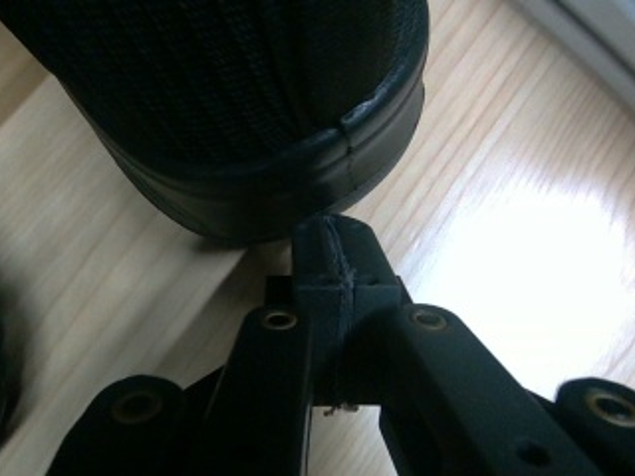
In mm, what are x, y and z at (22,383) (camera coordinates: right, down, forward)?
(-82, 41, 113)

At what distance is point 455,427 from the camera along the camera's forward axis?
0.053m

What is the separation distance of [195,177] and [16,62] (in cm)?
8.7

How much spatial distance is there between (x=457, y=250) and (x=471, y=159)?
0.093 ft

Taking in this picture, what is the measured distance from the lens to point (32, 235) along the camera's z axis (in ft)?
0.399

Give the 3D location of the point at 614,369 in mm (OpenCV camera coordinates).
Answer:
(79, 35, 120)

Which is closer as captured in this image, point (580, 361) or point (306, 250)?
point (306, 250)

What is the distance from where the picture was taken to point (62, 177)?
0.412ft

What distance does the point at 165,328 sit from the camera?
0.387ft

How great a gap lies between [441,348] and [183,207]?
6.5cm

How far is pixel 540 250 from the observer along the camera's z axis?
0.414ft

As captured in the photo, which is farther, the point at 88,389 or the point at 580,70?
the point at 580,70

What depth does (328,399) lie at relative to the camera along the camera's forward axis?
0.083 meters

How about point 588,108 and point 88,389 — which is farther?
point 588,108

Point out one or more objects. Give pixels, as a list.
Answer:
- black shoe (245,98)

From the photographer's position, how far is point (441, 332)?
0.072m

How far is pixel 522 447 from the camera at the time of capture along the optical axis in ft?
0.165

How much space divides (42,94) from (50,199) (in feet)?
0.117
